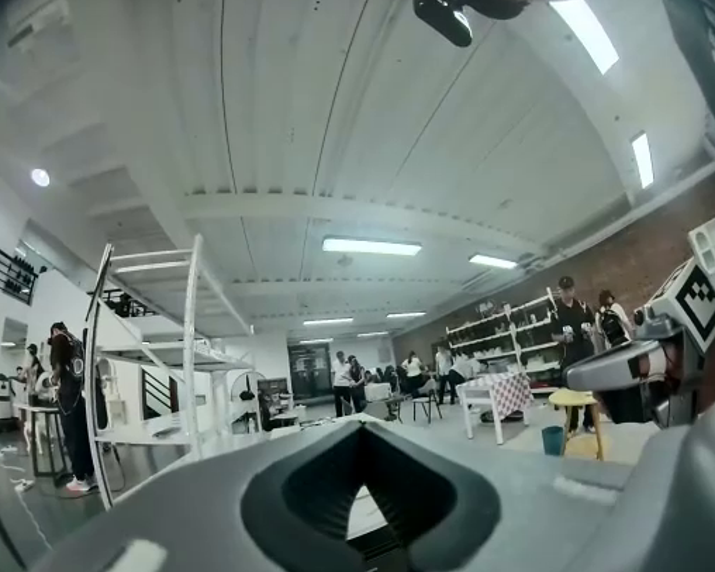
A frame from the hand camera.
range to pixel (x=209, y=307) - 1.49 m
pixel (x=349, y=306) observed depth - 5.34 m
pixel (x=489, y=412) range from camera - 2.79 m
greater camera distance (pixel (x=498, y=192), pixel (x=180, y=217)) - pixel (x=498, y=192)
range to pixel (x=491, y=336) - 4.17 m
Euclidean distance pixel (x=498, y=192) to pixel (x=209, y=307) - 3.23 m
